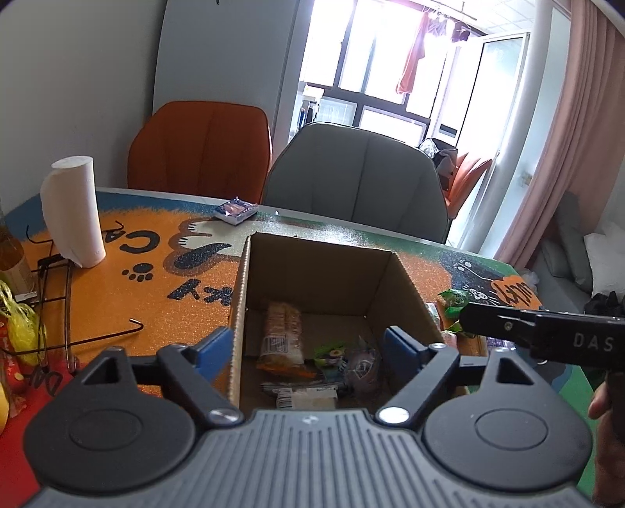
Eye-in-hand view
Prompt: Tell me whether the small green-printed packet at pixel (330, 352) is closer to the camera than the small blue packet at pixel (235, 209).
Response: yes

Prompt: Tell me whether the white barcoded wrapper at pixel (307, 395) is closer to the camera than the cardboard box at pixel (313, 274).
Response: yes

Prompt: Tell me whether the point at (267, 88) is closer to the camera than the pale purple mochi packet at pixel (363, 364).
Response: no

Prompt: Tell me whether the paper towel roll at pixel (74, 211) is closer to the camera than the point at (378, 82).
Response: yes

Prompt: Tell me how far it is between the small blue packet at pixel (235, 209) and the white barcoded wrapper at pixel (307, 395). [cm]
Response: 36.9 centimetres

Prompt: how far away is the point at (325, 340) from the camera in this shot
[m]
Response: 0.306 metres

